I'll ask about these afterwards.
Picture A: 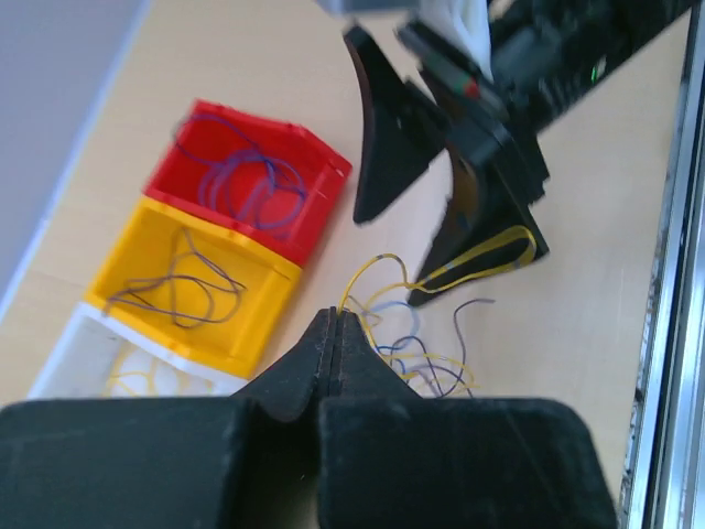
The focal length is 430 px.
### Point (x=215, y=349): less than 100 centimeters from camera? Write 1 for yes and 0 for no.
1

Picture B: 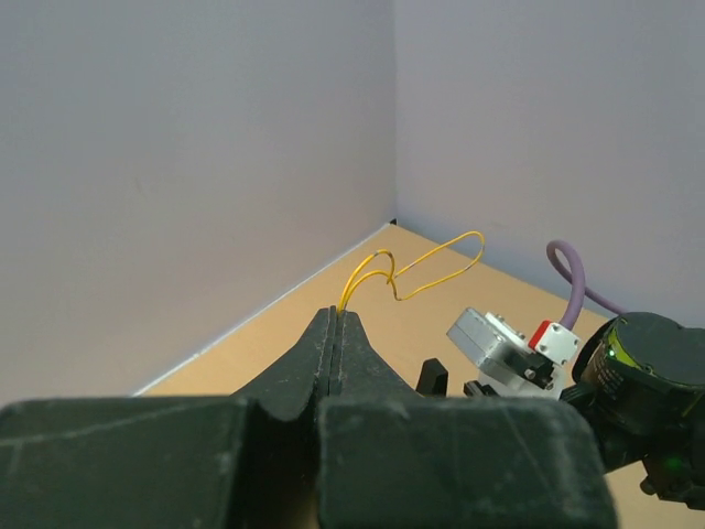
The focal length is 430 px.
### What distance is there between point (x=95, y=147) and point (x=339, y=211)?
47.3 centimeters

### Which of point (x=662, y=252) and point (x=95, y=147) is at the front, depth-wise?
point (x=95, y=147)

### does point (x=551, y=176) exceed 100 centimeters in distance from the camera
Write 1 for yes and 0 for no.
0

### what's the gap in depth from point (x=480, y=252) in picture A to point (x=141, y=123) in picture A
36.6 centimeters

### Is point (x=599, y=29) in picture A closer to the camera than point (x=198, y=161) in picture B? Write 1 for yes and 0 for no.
1

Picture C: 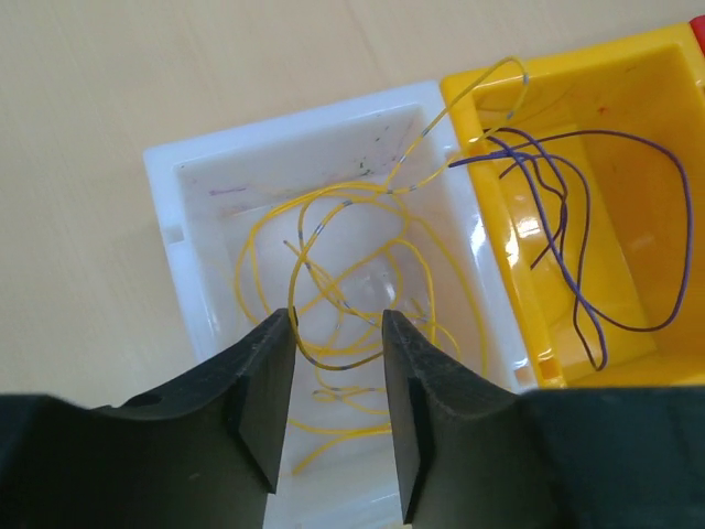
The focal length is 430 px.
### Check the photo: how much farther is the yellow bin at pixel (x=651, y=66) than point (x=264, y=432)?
9.5 centimeters

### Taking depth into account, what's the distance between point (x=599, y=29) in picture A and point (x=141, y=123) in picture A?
57.1 centimeters

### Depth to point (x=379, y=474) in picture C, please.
19.9 centimeters

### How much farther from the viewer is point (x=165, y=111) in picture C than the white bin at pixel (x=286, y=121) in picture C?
7.5 centimeters

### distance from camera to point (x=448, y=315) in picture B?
79.3 centimeters

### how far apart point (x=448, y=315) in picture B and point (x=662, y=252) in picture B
35.2 centimeters

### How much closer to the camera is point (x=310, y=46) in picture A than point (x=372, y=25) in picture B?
20.3 centimeters

